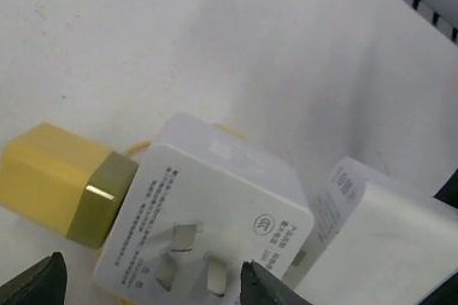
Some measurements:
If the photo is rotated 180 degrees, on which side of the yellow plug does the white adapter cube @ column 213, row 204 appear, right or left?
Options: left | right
left
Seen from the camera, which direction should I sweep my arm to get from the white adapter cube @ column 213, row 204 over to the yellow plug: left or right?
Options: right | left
left
